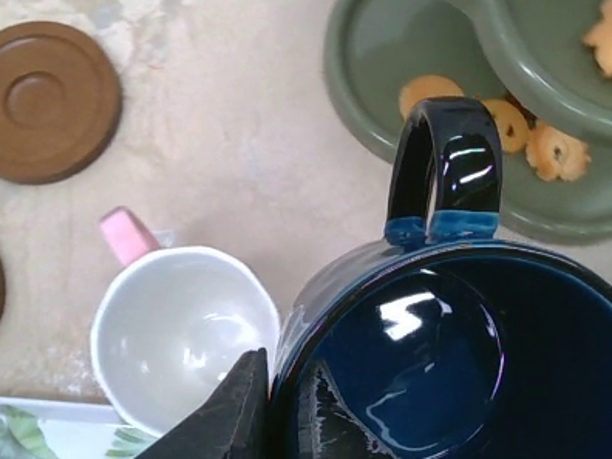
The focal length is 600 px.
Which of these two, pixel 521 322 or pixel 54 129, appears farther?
pixel 54 129

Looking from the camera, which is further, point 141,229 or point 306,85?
point 306,85

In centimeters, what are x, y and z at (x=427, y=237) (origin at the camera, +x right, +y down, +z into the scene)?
(2.7, 0.2, 13.3)

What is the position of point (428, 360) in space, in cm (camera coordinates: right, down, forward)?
(3.6, 3.9, 17.4)

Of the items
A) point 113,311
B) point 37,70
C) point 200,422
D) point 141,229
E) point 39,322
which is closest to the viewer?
point 200,422

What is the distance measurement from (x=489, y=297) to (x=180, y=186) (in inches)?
10.29

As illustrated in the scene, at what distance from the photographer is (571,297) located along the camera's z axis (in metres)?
0.136

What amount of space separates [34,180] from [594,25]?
1.068 ft

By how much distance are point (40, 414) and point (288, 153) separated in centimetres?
21.9

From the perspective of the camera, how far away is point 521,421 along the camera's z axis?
16.6cm

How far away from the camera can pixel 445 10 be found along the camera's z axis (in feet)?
1.339

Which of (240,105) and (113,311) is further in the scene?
(240,105)

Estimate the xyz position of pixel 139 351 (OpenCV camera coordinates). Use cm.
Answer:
(-7.7, 5.7, 27.9)

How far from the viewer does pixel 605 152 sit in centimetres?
38.6

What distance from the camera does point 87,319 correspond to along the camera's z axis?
370 millimetres

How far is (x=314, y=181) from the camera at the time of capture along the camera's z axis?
1.276 feet

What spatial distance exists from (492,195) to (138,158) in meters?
0.306

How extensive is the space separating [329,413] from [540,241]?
314 millimetres

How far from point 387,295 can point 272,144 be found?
240 millimetres

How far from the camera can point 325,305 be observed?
0.408 feet

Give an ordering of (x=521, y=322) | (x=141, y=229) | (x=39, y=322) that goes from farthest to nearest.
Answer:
(x=39, y=322) → (x=141, y=229) → (x=521, y=322)

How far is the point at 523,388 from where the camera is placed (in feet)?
0.550

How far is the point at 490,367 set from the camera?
0.175m
